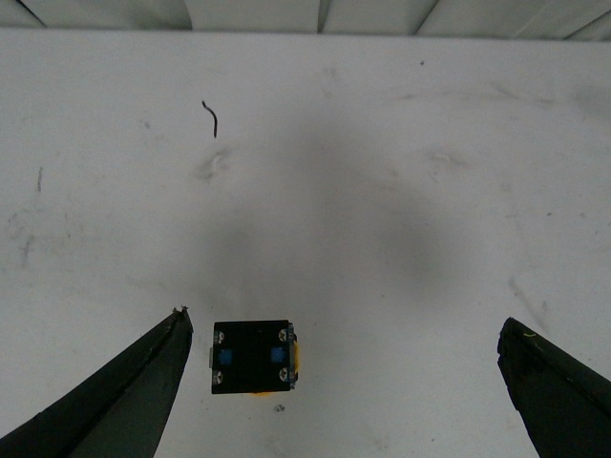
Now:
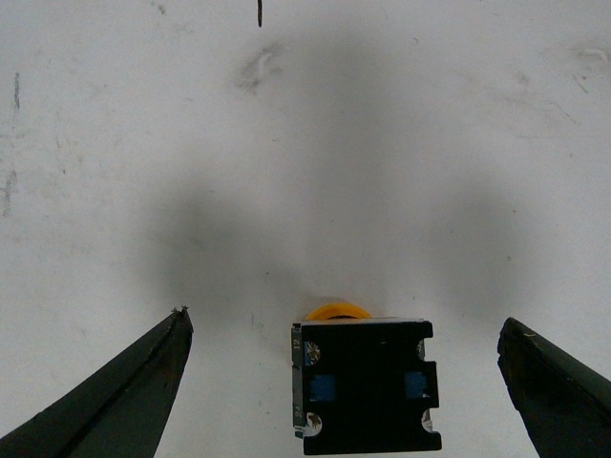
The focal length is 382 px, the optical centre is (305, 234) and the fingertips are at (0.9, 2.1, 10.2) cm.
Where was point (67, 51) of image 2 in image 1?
[78, 152]
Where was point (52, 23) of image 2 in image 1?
[69, 134]
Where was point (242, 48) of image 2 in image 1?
[201, 152]
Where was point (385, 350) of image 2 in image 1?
[260, 335]
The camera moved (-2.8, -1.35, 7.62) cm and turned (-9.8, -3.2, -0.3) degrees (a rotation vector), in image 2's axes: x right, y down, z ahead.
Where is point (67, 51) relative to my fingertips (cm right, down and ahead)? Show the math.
Match in image 1: (78, 152)
Lens distortion: small
With the camera's turn undone = (78, 152) rotated by (9.8, 3.2, 0.3) degrees = (96, 83)
Disparity in y = 83 − 51 = 32 px
Pixels from centre = 83 − 234 = -151 px
Depth = (focal length × move down − pixels from centre × move ahead) ÷ disparity = (382 × (-1.35) − (-151) × 7.62) ÷ 32 = (-515.7 − (-1150.62)) ÷ 32 = 634.92 ÷ 32 = 19.8 cm
Right of the camera ≈ -12.5 cm
Down from the camera ≈ -9.6 cm
Offset = (right, down, depth) − fingertips = (-12.5, -9.6, 19.8) − (0.9, 2.1, 10.2) = (-13.4, -11.7, 9.6) cm
Would the fingertips close on that exact spot? no
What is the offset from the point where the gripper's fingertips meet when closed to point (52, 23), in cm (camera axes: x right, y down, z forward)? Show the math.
Match in image 1: (69, 134)
Lens distortion: small
With the camera's turn undone = (69, 134) rotated by (9.8, 3.2, 0.3) degrees = (85, 64)
Disparity in y = 64 − 23 = 41 px
Pixels from centre = 64 − 234 = -170 px
Depth = (focal length × move down − pixels from centre × move ahead) ÷ disparity = (382 × (-1.35) − (-170) × 7.62) ÷ 41 = (-515.7 − (-1295.4)) ÷ 41 = 779.7 ÷ 41 = 19.0 cm
Right of the camera ≈ -12.7 cm
Down from the camera ≈ -10.6 cm
Offset = (right, down, depth) − fingertips = (-12.7, -10.6, 19.0) − (0.9, 2.1, 10.2) = (-13.6, -12.7, 8.8) cm
Would the fingertips close on that exact spot? no
